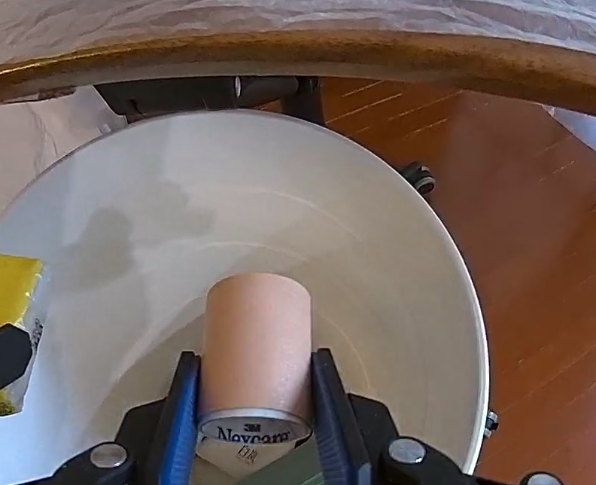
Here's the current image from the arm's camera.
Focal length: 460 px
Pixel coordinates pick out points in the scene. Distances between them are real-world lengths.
Going straight from pixel 214,40 to pixel 237,329 covers 7.6 cm.
Measured from the camera, the farther of pixel 461,144 and pixel 237,329 is pixel 461,144.
The estimated depth of pixel 68,292 from the camera is 26.7 cm.
